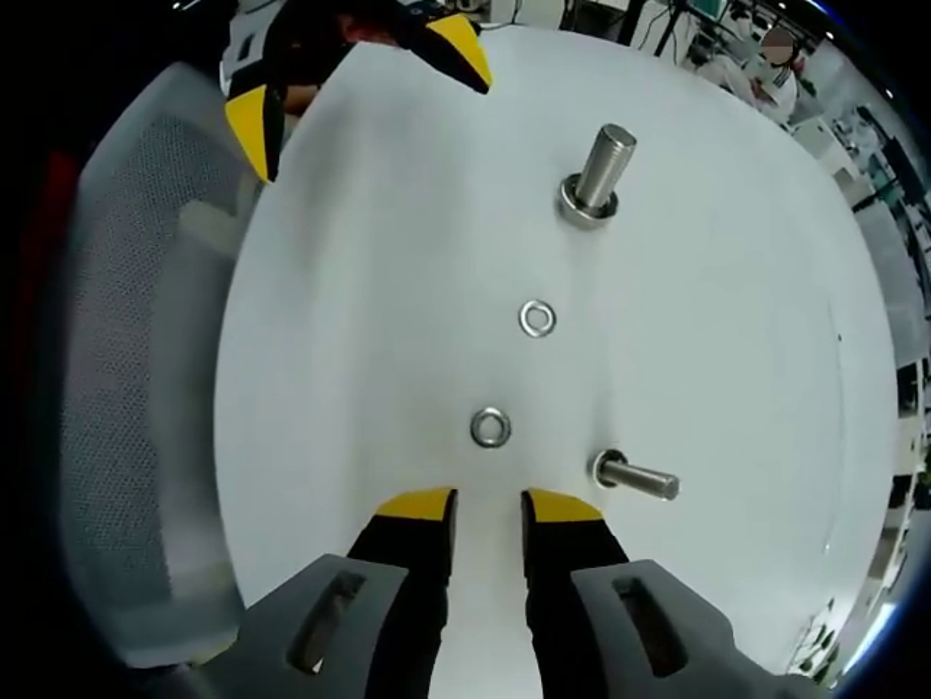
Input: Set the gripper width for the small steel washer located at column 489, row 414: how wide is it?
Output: I'd say 2.0 centimeters.
